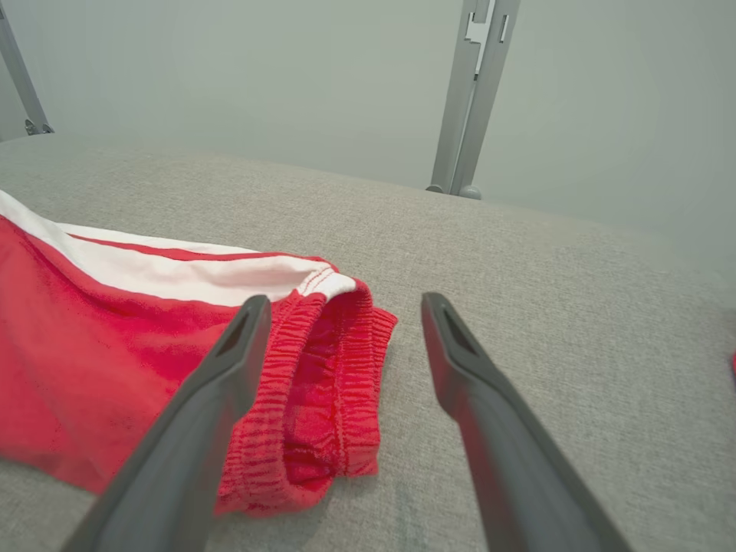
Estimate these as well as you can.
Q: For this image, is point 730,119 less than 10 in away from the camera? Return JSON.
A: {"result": false}
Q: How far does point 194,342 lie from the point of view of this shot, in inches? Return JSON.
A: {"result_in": 7.3}
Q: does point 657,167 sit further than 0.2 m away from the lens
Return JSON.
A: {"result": true}
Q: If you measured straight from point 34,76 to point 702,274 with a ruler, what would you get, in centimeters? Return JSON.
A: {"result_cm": 122.2}
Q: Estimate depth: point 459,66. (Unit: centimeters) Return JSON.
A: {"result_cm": 58.5}
